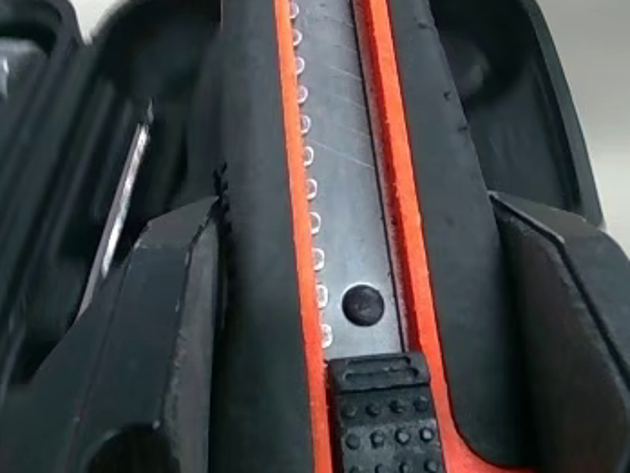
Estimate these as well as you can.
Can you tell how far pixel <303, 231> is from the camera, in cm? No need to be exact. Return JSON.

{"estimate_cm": 9}

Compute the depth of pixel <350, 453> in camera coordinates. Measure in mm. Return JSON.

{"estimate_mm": 78}

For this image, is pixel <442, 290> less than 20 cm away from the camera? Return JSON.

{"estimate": true}

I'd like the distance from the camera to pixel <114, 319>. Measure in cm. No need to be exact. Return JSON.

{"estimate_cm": 7}

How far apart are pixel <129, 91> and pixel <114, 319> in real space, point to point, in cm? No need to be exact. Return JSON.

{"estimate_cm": 17}

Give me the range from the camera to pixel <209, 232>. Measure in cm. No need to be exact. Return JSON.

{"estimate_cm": 9}

